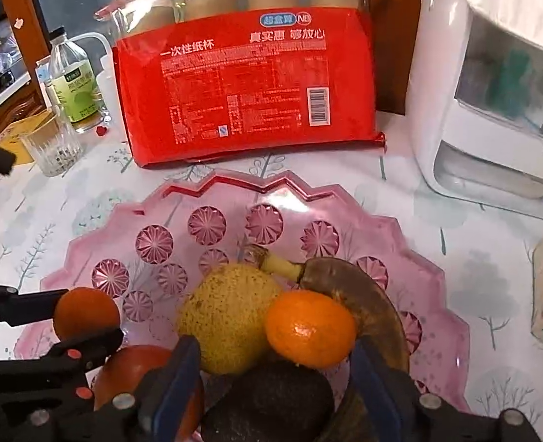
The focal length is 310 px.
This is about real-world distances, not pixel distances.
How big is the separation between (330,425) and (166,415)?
95mm

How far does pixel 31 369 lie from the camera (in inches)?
3.32

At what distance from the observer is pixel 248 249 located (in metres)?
0.189

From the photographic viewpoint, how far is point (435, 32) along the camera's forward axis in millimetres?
215

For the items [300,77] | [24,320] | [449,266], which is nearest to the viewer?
[24,320]

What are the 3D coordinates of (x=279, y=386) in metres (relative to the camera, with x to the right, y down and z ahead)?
(0.004, 0.083, 0.139)

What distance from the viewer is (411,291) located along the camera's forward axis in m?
0.168

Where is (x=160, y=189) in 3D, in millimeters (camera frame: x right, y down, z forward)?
(-84, -26, 221)

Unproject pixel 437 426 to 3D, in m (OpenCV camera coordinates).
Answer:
(0.043, 0.050, 0.056)

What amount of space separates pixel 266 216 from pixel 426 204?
0.177 metres

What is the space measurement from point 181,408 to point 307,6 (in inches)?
13.71

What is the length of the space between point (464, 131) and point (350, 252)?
0.154 m

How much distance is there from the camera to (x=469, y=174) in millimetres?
274

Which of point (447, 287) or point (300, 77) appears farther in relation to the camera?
point (300, 77)

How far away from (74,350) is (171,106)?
10.03 inches

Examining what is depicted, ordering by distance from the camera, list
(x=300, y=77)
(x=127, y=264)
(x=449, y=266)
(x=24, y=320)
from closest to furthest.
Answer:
1. (x=24, y=320)
2. (x=127, y=264)
3. (x=449, y=266)
4. (x=300, y=77)

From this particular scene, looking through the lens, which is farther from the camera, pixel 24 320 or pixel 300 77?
pixel 300 77

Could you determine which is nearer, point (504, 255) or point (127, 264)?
point (127, 264)

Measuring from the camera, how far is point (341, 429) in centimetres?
11.8

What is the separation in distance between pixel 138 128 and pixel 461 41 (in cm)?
32.3

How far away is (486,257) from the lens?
24.3 cm

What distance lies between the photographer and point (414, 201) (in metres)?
0.293

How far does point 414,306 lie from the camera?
16.4cm
